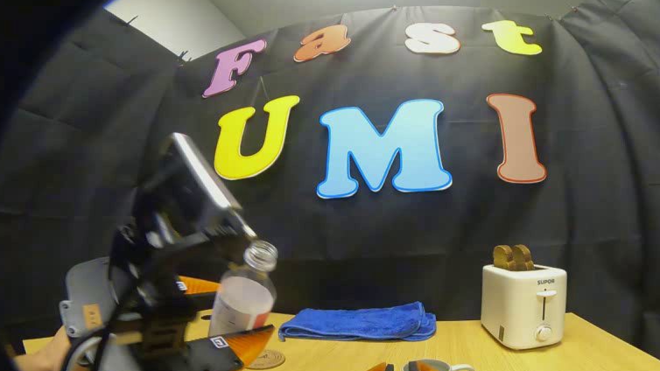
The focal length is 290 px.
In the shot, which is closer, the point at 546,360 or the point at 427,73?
the point at 546,360

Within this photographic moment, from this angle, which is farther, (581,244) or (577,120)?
(577,120)

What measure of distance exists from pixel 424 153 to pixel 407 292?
405 millimetres

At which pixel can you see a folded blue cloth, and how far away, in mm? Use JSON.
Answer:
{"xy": [360, 323], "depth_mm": 538}

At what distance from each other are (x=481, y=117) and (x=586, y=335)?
0.670 meters

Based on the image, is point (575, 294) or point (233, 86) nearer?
point (575, 294)

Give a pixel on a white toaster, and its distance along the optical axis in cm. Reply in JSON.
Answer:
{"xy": [523, 304], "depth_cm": 33.3}

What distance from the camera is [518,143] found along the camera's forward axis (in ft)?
2.052

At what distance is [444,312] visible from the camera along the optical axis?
57.4cm

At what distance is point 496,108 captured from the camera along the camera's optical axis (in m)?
0.668

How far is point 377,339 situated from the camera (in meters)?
0.482

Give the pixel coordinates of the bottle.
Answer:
(242, 297)

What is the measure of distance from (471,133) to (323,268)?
56.6 cm

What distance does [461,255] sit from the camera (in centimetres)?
59.4

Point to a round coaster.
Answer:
(265, 359)

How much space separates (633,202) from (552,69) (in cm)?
56.5

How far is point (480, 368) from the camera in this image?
291 millimetres

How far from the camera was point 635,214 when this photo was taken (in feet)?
1.253

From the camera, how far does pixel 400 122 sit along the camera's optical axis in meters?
0.733

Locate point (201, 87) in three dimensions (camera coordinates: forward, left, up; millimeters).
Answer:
(1057, 572, 501)

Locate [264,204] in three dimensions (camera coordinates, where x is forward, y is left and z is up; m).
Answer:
(0.788, 0.188, -0.054)
